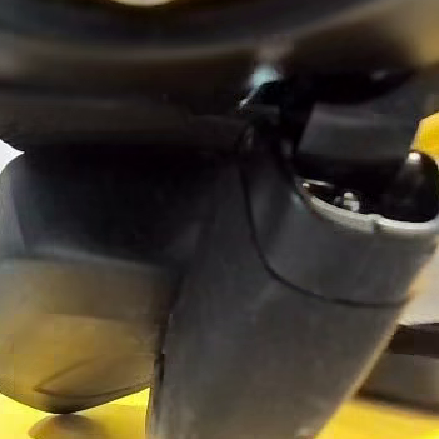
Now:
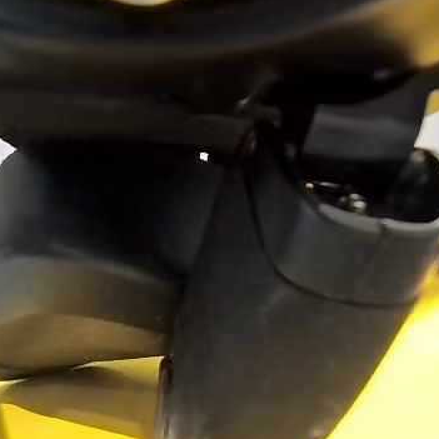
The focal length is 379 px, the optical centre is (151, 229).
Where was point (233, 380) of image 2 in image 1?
on the gripper
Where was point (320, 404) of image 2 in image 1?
on the gripper
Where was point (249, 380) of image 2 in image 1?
on the gripper
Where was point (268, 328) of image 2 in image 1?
on the gripper
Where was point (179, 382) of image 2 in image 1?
on the gripper
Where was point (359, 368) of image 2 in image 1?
on the gripper
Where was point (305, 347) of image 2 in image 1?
on the gripper
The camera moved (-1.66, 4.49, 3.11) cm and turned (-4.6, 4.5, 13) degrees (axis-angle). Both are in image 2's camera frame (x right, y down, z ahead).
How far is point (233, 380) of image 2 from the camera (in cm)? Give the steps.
In image 1: it moves with the camera, so can't triangulate
Depth by eye ≈ 7.1 cm
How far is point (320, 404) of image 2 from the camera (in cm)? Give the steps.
In image 1: it moves with the camera, so can't triangulate
Depth by eye ≈ 7.0 cm
